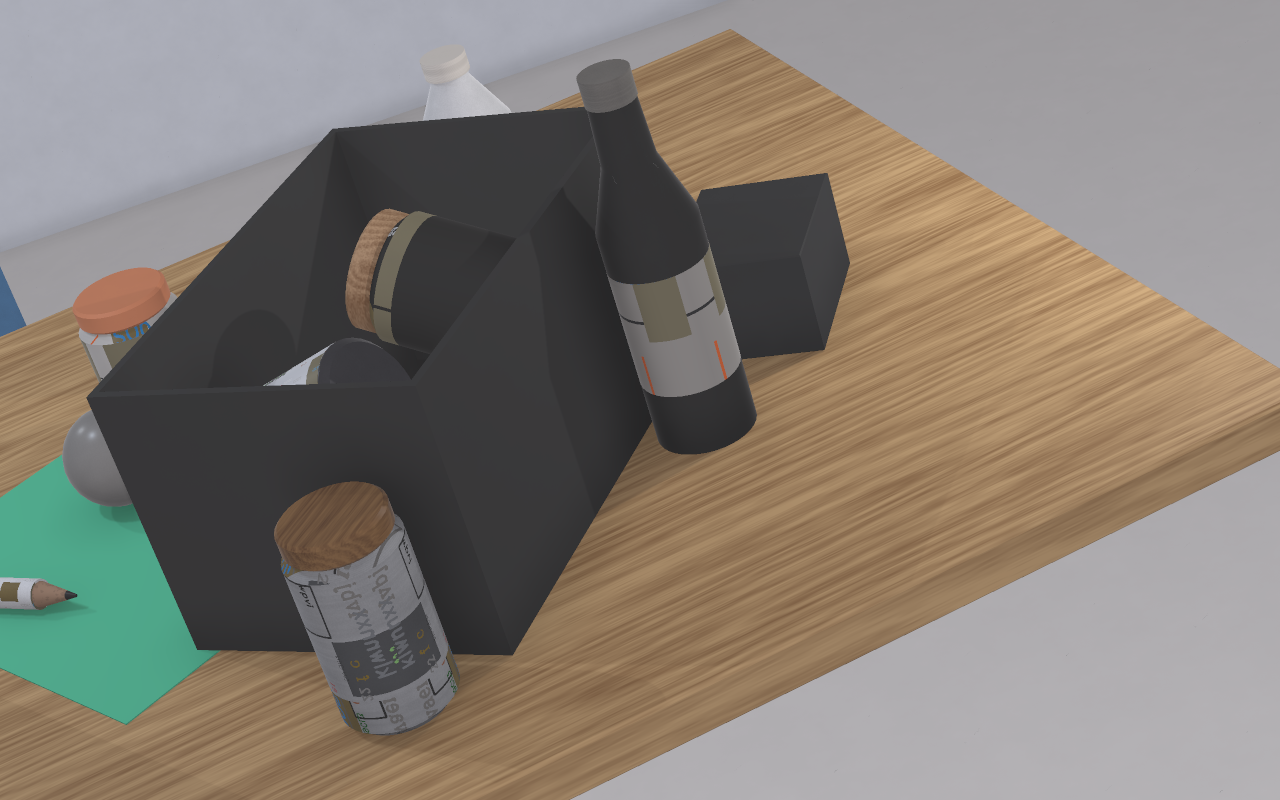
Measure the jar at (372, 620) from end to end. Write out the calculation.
Real size ~ 13.2 cm
Edge pixels: (318, 489), (416, 727)
Apparent size = sqrt((416 - 318)**2 + (727 - 489)**2) = 257 px
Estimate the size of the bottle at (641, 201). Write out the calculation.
Real size ~ 23.6 cm
Edge pixels: (601, 61), (712, 450)
Apparent size = sqrt((712 - 601)**2 + (450 - 61)**2) = 405 px
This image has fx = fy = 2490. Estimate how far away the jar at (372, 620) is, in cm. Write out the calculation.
Depth = focal length * real size / apparent size = 2490 * 13.2 / 257 = 127.9 cm
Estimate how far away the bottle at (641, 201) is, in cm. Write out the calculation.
Depth = focal length * real size / apparent size = 2490 * 23.6 / 405 = 145.1 cm
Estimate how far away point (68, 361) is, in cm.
176.0
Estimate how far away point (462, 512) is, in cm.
126.6
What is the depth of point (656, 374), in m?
1.411
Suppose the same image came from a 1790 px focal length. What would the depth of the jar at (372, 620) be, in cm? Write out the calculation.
Depth = focal length * real size / apparent size = 1790 * 13.2 / 257 = 91.9 cm
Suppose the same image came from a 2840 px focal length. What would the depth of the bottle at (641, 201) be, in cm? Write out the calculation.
Depth = focal length * real size / apparent size = 2840 * 23.6 / 405 = 165.5 cm
